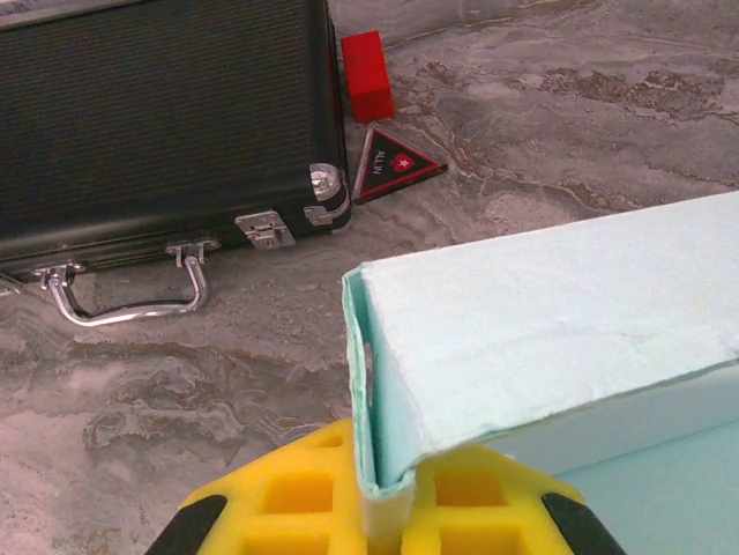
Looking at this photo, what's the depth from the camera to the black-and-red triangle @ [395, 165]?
about 0.317m
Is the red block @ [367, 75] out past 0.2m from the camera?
yes
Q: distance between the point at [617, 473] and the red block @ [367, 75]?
about 0.286m
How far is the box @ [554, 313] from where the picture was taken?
about 0.067m
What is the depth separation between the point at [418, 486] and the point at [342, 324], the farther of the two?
about 0.220m
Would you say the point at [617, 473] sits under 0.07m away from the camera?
no
